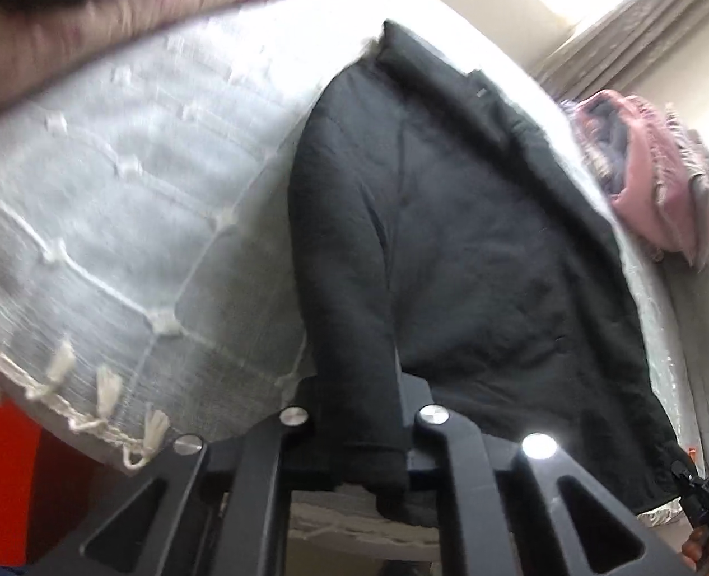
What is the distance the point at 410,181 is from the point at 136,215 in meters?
0.219

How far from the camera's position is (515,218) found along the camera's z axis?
0.368 m

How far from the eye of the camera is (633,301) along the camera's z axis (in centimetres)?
48.1

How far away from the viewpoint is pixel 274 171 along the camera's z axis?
0.764 ft

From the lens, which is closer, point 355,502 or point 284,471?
point 284,471

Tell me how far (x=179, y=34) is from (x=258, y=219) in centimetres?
22.7

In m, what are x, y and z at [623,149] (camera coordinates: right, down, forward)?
(0.971, -0.485, 0.904)

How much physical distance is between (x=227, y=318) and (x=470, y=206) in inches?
10.16

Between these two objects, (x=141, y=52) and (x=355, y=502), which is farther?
(x=141, y=52)

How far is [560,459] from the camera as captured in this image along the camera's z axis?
0.061 m

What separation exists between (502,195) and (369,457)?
0.376m

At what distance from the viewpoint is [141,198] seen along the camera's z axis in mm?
169

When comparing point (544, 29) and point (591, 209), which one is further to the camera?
point (544, 29)

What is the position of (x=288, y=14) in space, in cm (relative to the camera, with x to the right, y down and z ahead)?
(-9.5, -37.4, 36.4)

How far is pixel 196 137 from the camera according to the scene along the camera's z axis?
208 millimetres

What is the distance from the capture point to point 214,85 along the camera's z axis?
0.237m

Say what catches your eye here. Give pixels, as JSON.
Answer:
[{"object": "black coat", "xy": [487, 258]}]

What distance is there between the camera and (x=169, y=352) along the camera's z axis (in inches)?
5.89
